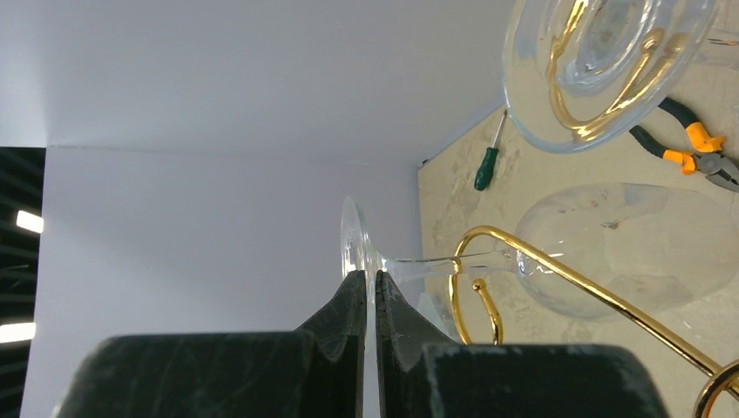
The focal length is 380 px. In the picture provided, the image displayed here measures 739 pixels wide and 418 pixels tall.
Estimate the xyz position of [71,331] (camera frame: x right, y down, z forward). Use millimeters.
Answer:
(-669, 257, 821)

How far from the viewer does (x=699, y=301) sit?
0.38 metres

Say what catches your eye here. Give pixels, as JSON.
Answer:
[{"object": "wine glass rack", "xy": [558, 266]}, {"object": "clear wine glass", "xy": [627, 252]}]

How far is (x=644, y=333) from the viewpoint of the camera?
17.06 inches

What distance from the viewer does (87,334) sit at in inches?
32.58

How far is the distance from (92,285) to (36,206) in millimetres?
2468

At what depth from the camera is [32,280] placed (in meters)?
2.57

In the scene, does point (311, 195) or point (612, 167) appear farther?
point (311, 195)

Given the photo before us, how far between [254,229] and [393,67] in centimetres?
56.4

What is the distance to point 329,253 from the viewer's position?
1004mm

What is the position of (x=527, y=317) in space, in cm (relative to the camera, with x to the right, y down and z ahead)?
(25.2, 17.3, 62.9)

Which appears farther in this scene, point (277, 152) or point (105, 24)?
point (277, 152)

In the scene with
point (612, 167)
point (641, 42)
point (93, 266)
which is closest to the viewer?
point (641, 42)

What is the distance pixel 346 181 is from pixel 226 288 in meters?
0.41

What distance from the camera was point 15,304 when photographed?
8.041 ft

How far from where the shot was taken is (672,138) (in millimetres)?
405

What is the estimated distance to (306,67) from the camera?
594 millimetres

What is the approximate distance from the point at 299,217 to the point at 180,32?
560 mm
